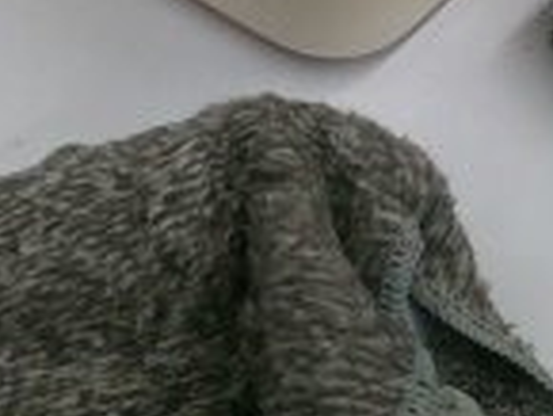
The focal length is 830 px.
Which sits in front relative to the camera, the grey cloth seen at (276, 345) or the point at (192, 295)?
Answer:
That would be the grey cloth seen at (276, 345).
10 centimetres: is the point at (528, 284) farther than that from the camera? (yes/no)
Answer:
yes
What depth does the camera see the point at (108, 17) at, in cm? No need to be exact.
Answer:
Roughly 27 centimetres from the viewpoint.
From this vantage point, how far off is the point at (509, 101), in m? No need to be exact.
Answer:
About 0.26 metres from the camera.
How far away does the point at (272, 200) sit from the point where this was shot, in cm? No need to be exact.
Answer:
Around 16 centimetres.
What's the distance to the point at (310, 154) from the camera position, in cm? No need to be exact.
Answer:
Looks like 17 centimetres.
